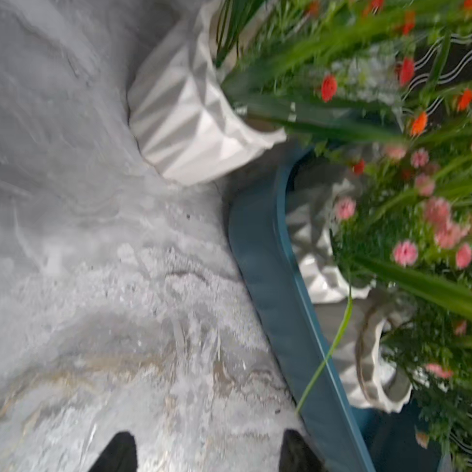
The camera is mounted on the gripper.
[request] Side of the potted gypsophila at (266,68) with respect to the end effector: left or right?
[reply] right
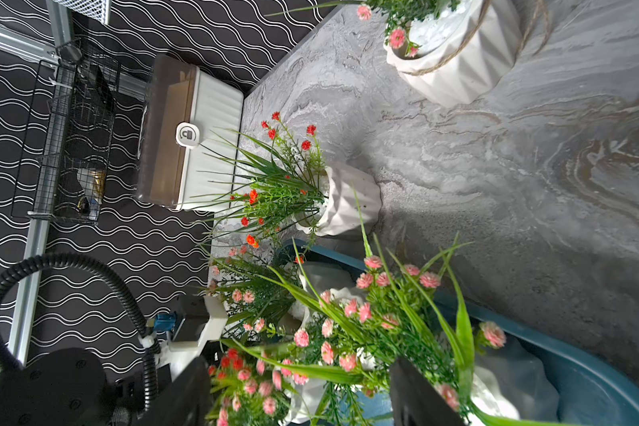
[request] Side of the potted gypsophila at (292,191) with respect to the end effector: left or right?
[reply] left
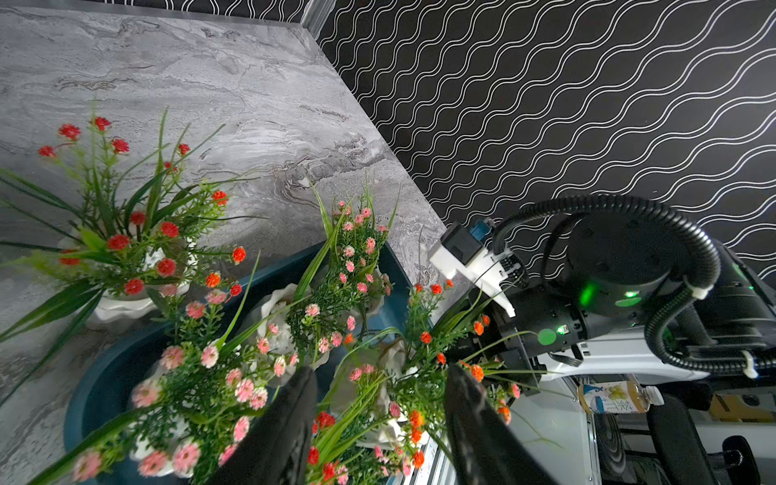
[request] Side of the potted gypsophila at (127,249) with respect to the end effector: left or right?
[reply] left
